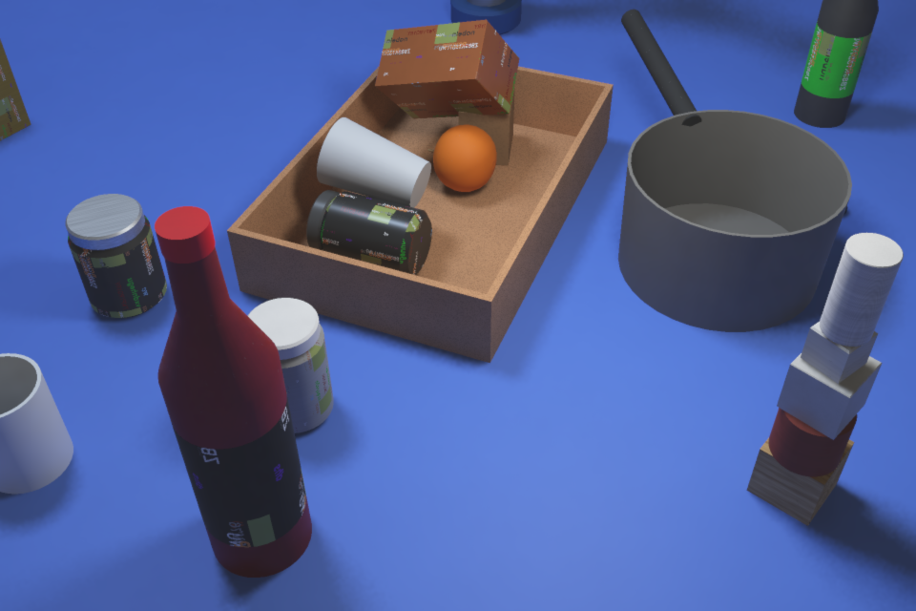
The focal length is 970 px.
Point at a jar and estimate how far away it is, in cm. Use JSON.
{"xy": [299, 358], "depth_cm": 75.6}
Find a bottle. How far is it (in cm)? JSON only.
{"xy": [229, 410], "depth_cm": 59.0}
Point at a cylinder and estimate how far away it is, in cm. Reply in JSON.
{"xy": [861, 288], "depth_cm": 60.6}
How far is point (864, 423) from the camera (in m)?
0.816
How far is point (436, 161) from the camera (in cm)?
102.2
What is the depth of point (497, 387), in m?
0.850
